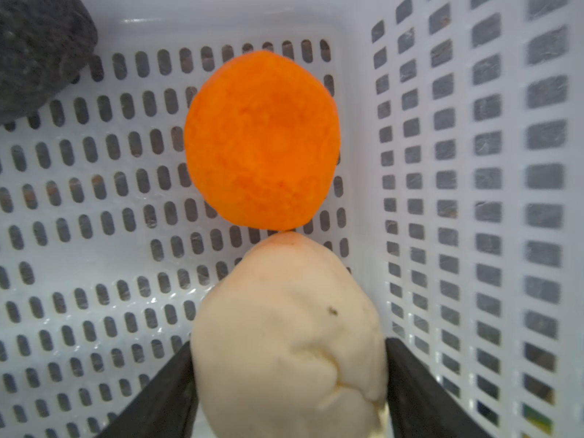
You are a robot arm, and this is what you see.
more distant: the spot at pixel (365, 218) or the basket at (464, 189) - The spot at pixel (365, 218)
depth to the spot at pixel (330, 114) - 3 in
depth at the spot at pixel (124, 359) - 5 in
est. distance the spot at pixel (335, 319) to the basket at (464, 189) - 2 in
the spot at pixel (335, 319) camera distance - 3 in
the spot at pixel (377, 58) depth - 4 in
depth to the spot at pixel (122, 241) - 4 in
the spot at pixel (423, 17) distance from viewpoint - 3 in
